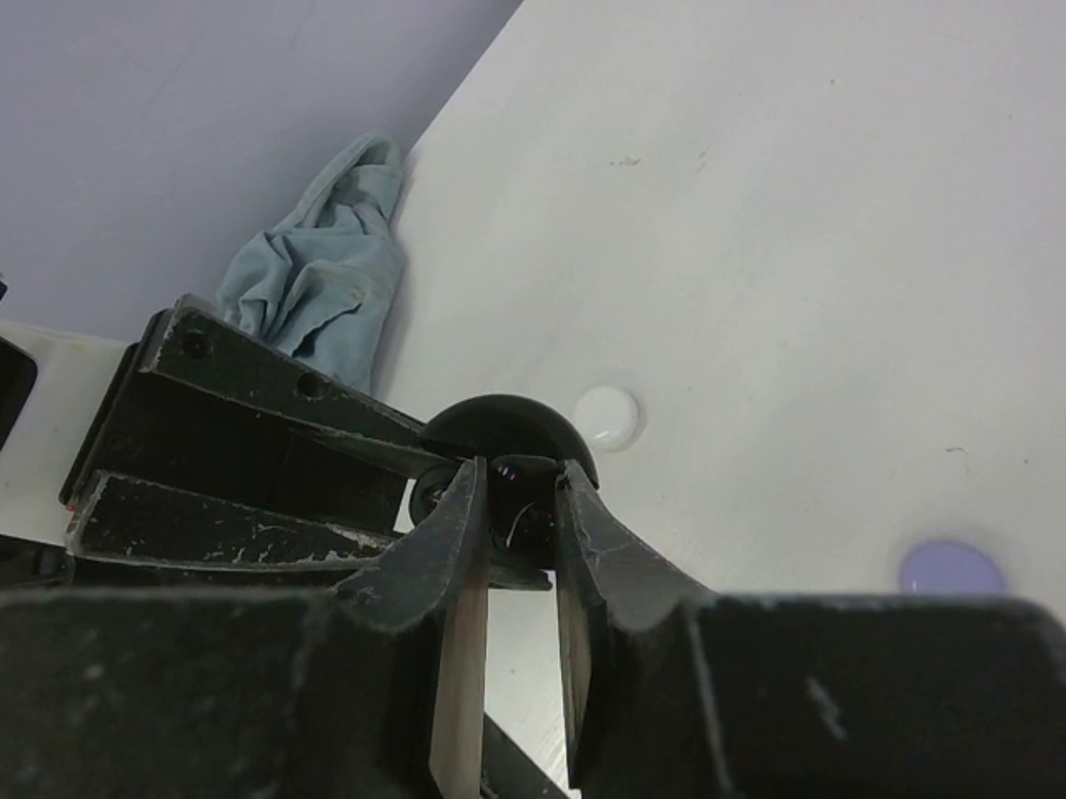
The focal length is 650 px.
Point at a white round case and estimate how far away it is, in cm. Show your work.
Location: (607, 416)
Edge pixels: (589, 388), (628, 445)
Apparent size = sqrt((628 - 589)^2 + (445 - 388)^2) = 69 px
Real size ≈ 5.1 cm
Distance = focal length * real size / apparent size = 650 * 5.1 / 69 = 48.0 cm
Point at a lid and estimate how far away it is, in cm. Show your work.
Location: (508, 428)
Edge pixels: (439, 414), (587, 447)
Apparent size = sqrt((587 - 439)^2 + (447 - 414)^2) = 152 px
Real size ≈ 3.8 cm
Distance = focal length * real size / apparent size = 650 * 3.8 / 152 = 16.2 cm
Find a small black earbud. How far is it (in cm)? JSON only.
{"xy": [530, 498], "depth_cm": 14.4}
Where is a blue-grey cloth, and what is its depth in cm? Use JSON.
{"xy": [323, 268], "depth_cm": 61.3}
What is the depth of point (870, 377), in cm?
41.9
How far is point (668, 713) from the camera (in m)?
0.04
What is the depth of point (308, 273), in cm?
62.0
